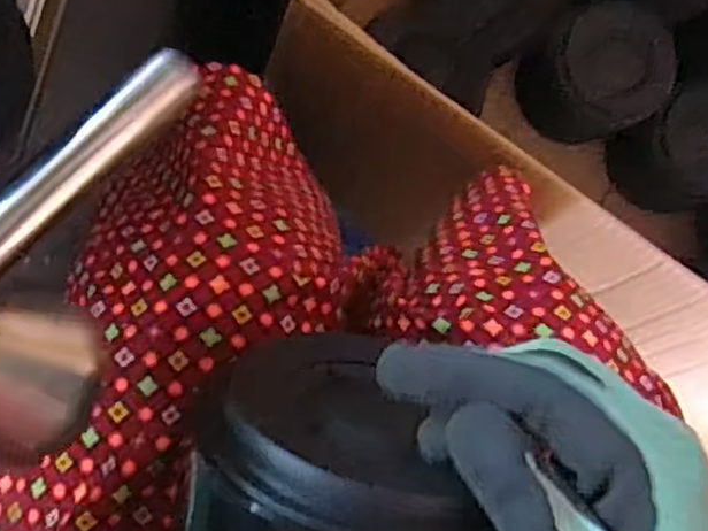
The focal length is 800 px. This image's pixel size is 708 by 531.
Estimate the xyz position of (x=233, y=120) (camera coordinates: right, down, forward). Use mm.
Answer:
(-59, -73, 402)

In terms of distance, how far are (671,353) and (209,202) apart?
36.5cm

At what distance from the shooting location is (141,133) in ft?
0.757

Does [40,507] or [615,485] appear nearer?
[615,485]

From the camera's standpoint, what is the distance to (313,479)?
24.8 cm

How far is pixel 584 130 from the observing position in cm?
79.2

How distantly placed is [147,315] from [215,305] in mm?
29

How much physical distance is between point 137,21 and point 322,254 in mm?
421

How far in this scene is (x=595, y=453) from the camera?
234 mm

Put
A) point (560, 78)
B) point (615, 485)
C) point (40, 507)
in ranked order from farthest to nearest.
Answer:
point (560, 78), point (40, 507), point (615, 485)

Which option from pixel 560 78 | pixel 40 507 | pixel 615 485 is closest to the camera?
pixel 615 485

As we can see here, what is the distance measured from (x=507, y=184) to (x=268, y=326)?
0.187 meters

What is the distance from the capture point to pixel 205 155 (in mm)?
382

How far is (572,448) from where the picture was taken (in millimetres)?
236

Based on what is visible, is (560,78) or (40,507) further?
(560,78)

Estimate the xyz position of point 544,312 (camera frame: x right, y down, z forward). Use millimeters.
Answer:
(87, 21, 361)

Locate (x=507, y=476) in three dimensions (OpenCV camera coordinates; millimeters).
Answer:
(45, 61, 234)

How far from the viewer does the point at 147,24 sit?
711 mm

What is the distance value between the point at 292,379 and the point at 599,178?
636mm

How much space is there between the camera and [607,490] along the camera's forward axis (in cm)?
23.4

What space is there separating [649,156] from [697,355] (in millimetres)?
294

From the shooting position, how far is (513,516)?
23.4cm
